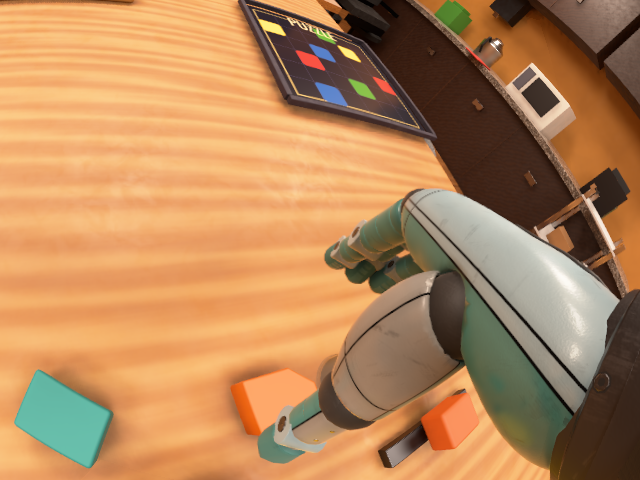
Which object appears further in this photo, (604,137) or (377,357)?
(604,137)

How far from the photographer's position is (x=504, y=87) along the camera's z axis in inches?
98.69

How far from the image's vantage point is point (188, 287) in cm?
36.2

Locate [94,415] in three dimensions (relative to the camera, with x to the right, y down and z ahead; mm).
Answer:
(-192, 150, 201)

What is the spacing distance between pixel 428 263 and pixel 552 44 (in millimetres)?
4213

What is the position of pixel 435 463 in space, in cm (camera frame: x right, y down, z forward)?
(18.2, 35.2, 40.5)

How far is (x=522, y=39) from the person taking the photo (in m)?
2.820

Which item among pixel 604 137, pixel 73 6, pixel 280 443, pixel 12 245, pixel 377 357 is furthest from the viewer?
pixel 604 137

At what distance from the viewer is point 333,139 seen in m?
0.688

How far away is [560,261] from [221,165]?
48.5 cm

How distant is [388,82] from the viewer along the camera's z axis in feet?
3.542

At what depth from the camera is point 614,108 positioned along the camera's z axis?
85.02 inches

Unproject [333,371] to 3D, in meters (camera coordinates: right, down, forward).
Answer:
(0.005, 0.047, 0.110)

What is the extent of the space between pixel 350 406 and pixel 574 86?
13.166 feet

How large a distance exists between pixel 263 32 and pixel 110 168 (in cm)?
65.9

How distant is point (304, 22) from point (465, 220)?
1.255 m

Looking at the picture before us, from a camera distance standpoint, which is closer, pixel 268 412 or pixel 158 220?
pixel 268 412

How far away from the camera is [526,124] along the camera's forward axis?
224.1 centimetres

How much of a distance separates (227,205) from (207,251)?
0.275 ft

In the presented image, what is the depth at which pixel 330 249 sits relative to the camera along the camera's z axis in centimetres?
22.9

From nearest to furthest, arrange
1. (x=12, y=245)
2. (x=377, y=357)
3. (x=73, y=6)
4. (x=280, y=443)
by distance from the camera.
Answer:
(x=377, y=357) → (x=280, y=443) → (x=12, y=245) → (x=73, y=6)

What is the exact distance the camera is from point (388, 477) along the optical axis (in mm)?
358

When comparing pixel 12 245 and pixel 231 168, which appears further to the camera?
pixel 231 168
